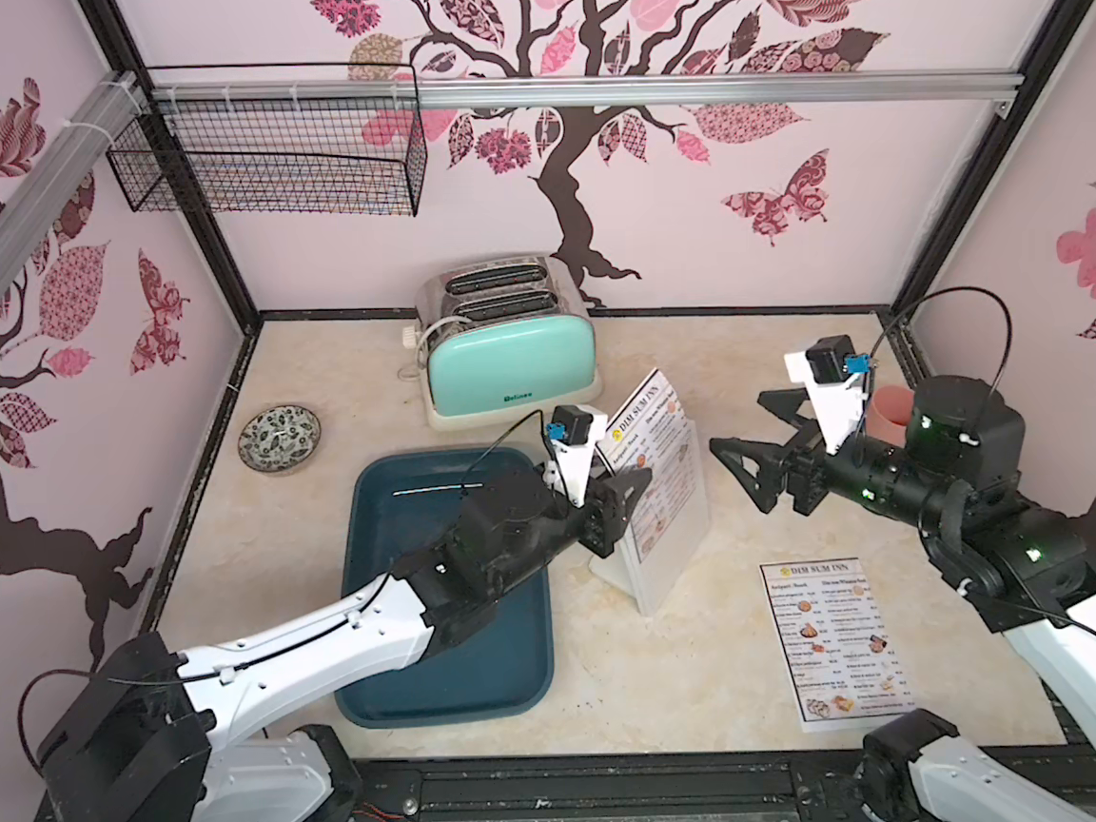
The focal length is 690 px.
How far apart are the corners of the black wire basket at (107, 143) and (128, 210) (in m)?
0.083
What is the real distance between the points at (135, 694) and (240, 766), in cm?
11.8
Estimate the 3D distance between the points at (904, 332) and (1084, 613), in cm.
90.8
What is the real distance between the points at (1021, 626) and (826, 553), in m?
0.496
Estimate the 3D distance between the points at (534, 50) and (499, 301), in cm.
34.0
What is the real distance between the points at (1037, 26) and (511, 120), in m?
0.708
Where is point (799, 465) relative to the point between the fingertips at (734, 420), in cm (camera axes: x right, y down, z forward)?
2.7, 3.0, -9.7
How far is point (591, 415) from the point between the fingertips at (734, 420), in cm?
14.0
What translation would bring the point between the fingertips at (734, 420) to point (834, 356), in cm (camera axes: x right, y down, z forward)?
4.5, -5.8, -12.3
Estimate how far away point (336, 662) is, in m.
0.491
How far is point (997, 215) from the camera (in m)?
1.064
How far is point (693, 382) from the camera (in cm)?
113.6
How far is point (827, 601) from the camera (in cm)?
89.9
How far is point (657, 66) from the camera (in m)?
0.946
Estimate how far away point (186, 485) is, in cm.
107.1
